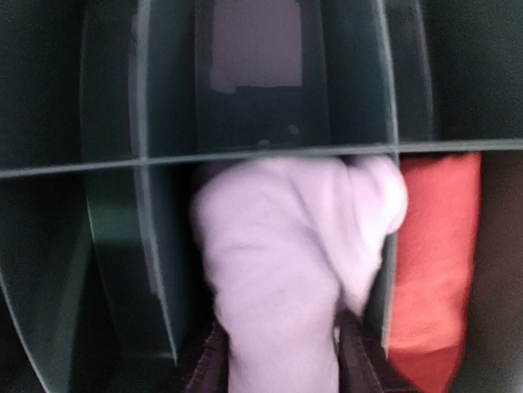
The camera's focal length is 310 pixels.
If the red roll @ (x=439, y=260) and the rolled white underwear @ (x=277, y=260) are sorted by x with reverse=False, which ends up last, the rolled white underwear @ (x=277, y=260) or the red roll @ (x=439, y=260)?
the red roll
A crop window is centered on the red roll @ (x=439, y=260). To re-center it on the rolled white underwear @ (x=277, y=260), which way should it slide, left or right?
left
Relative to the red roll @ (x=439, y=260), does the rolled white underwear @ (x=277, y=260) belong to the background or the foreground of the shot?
the foreground
